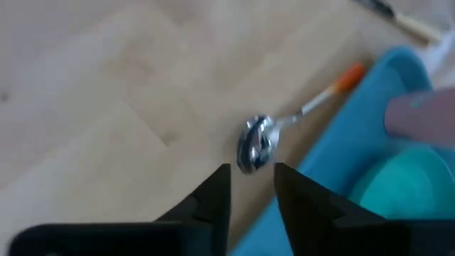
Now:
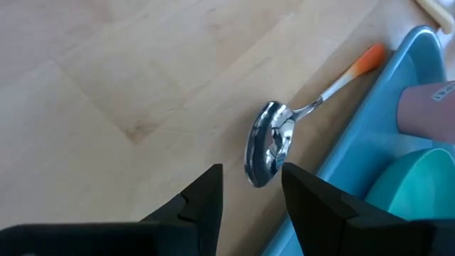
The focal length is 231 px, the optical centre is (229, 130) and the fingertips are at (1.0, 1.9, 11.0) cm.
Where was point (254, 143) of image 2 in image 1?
[242, 144]
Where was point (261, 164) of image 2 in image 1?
[248, 158]
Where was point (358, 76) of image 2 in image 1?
[340, 92]
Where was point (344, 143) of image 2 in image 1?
[321, 144]
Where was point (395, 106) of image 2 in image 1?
[381, 114]
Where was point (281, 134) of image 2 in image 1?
[267, 138]
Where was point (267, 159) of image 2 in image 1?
[253, 155]
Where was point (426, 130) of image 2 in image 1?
[408, 134]
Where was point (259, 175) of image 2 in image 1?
[246, 165]
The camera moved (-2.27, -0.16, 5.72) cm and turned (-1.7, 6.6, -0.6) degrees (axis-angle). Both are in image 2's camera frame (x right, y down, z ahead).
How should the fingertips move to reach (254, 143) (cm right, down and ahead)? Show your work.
In image 1: (242, 144)
Lens distortion: small
Without the rotation = (242, 144) rotated by (1.7, -6.6, 0.6) degrees = (215, 137)
Shift in x = 215 − 254 = -39 px
Pixels from centre = 215 − 229 = -14 px
Depth = (focal length × move right − pixels from centre × move ahead) ÷ shift = (231 × (-2.27) − (-14) × 5.72) ÷ (-39) = (-524.37 − (-80.08)) ÷ (-39) = -444.29 ÷ (-39) = 11.4 cm
Right of the camera = (x − centre x) × depth ÷ focal length = (254 − 229) × 11.4 ÷ 231 = 1.2 cm
Down from the camera = (y − centre y) × depth ÷ focal length = (143 − 130) × 11.4 ÷ 231 = 0.6 cm
From the fingertips = (right, down, depth) − fingertips = (1.2, 0.6, 11.4) − (1.0, 1.9, 11.0) = (0.2, -1.3, 0.4) cm
Between the fingers? maybe
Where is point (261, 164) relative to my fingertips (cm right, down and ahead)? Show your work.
In image 1: (248, 158)
Lens distortion: small
Without the rotation = (248, 158) rotated by (1.7, -6.6, 0.6) degrees = (221, 151)
Shift in x = 221 − 261 = -40 px
Pixels from centre = 221 − 229 = -8 px
Depth = (focal length × move right − pixels from centre × move ahead) ÷ shift = (231 × (-2.27) − (-8) × 5.72) ÷ (-40) = (-524.37 − (-45.76)) ÷ (-40) = -478.61 ÷ (-40) = 12.0 cm
Right of the camera = (x − centre x) × depth ÷ focal length = (261 − 229) × 12.0 ÷ 231 = 1.7 cm
Down from the camera = (y − centre y) × depth ÷ focal length = (164 − 130) × 12.0 ÷ 231 = 1.8 cm
From the fingertips = (right, down, depth) − fingertips = (1.7, 1.8, 12.0) − (1.0, 1.9, 11.0) = (0.7, -0.1, 1.0) cm
Between the fingers? maybe
